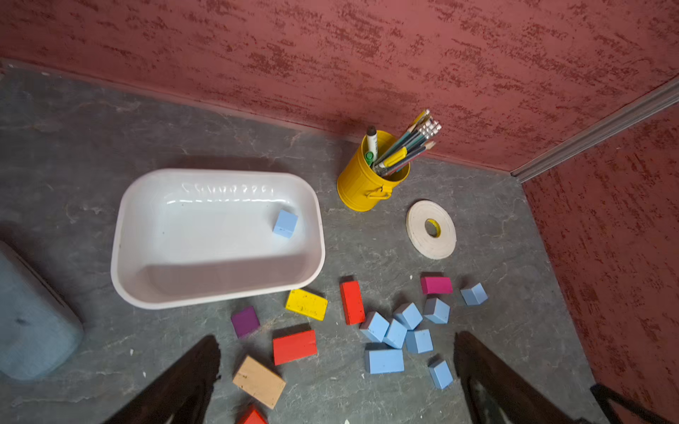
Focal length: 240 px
- Which would a vertical shutter slit moving right-to-left across the frame expose first, the blue block at 406,314 or the wooden block at 255,378?
- The blue block.
- If the tape roll slid a bit leftward in the camera's view, would the room between it and the gripper become larger or smaller?
- Smaller.
- If I tell a helper to swap the wooden block at 255,378 with the tape roll, in which direction would they carry the tape roll across the image, right or left?
- Left.
- Reading the picture downward from its upper edge, which comes last, the wooden block at 255,378 or the tape roll?
- The wooden block.
- For someone standing across from the camera and looking straight back at it, is the blue block at 406,314 to the left or right of the red block at 295,346?
- Left.
